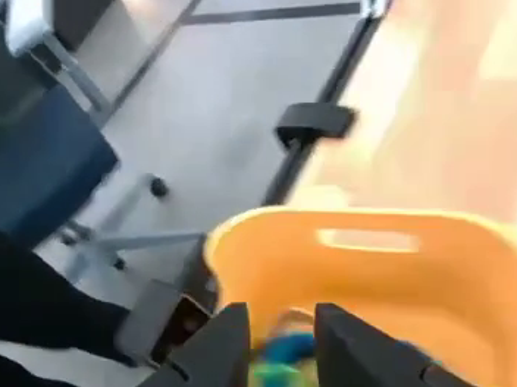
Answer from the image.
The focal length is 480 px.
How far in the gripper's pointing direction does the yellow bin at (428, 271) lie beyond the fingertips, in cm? 10.1
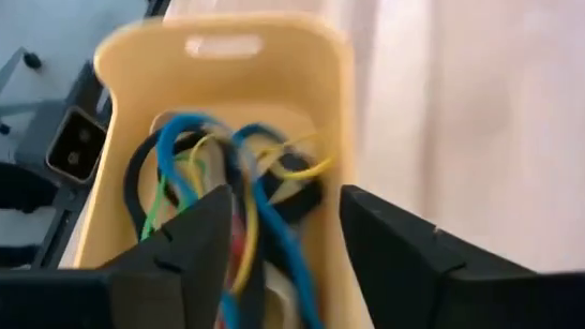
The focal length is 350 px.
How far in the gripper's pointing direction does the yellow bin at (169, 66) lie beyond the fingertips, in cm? 12.6
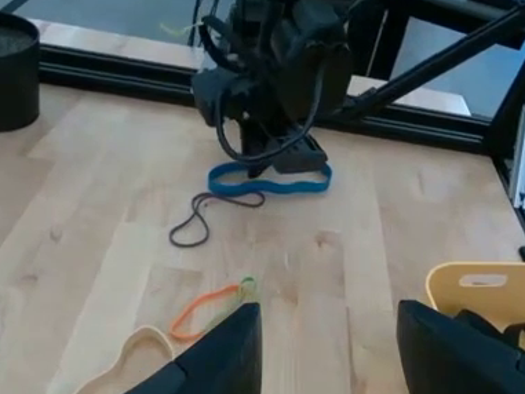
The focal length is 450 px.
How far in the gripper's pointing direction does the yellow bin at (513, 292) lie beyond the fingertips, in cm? 26.5
